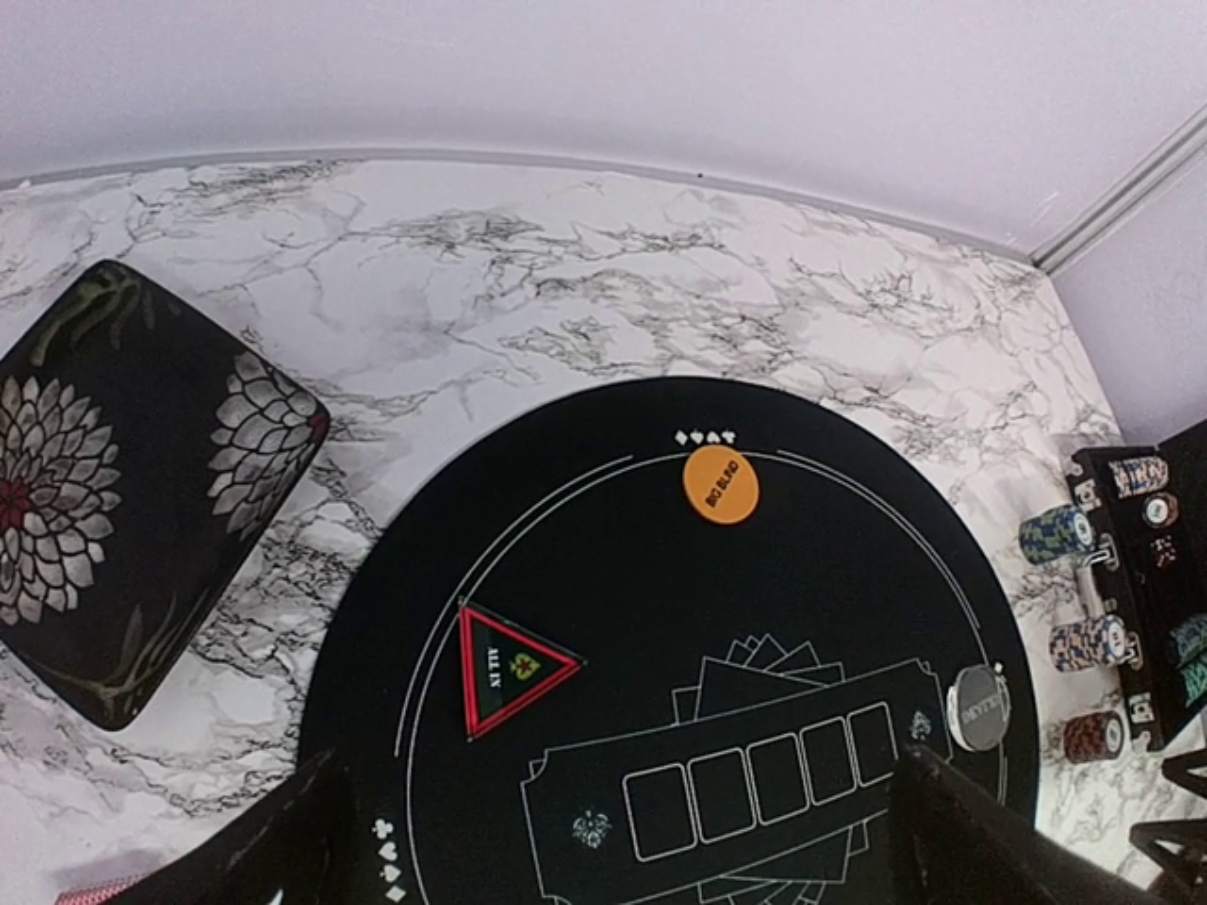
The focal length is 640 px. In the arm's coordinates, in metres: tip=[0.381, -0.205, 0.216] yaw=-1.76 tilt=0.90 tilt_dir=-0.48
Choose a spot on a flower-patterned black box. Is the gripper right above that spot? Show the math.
Flower-patterned black box: pixel (157, 442)
Going straight down, the gripper lands at: (473, 753)
Gap right in the picture ≈ -0.177 m
Gap up in the picture ≈ 0.134 m
Picture right, in the arm's axes = (cos(yaw), sin(yaw)) = (cos(-1.76), sin(-1.76)) = (-0.188, -0.982)
Picture up, in the arm's axes = (-sin(yaw), cos(yaw)) = (0.982, -0.188)
Move = gap right × picture right + gap up × picture up = -0.177 × (-0.188, -0.982) + 0.134 × (0.982, -0.188) = (0.165, 0.149) m
Goal = tip + move = (0.381, -0.205) + (0.165, 0.149) = (0.546, -0.056) m
Length of the move = √(0.165² + 0.149²) = 0.222 m
Lined up (within 0.02 m)? 0.222 ≥ 0.02, so no
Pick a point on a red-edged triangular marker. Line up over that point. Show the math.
Red-edged triangular marker: pixel (513, 668)
Going straight down, the gripper lands at: (473, 753)
Gap right in the picture ≈ 0.018 m
Gap up in the picture ≈ 0.042 m
Picture right, in the arm's axes = (cos(yaw), sin(yaw)) = (cos(-1.76), sin(-1.76)) = (-0.188, -0.982)
Picture up, in the arm's axes = (-sin(yaw), cos(yaw)) = (0.982, -0.188)
Move = gap right × picture right + gap up × picture up = 0.018 × (-0.188, -0.982) + 0.042 × (0.982, -0.188) = (0.038, -0.026) m
Goal = tip + move = (0.381, -0.205) + (0.038, -0.026) = (0.419, -0.231) m
Length of the move = √(0.038² + (-0.026)²) = 0.046 m
Already lined up (within 0.02 m)? 0.046 ≥ 0.02, so no
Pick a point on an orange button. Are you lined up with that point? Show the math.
Orange button: pixel (719, 476)
Going straight down, the gripper lands at: (473, 753)
Gap right in the picture ≈ 0.135 m
Gap up in the picture ≈ 0.157 m
Picture right, in the arm's axes = (cos(yaw), sin(yaw)) = (cos(-1.76), sin(-1.76)) = (-0.188, -0.982)
Picture up, in the arm's axes = (-sin(yaw), cos(yaw)) = (0.982, -0.188)
Move = gap right × picture right + gap up × picture up = 0.135 × (-0.188, -0.982) + 0.157 × (0.982, -0.188) = (0.129, -0.162) m
Goal = tip + move = (0.381, -0.205) + (0.129, -0.162) = (0.510, -0.367) m
Length of the move = √(0.129² + (-0.162)²) = 0.207 m
Lined up (within 0.02 m)? 0.207 ≥ 0.02, so no
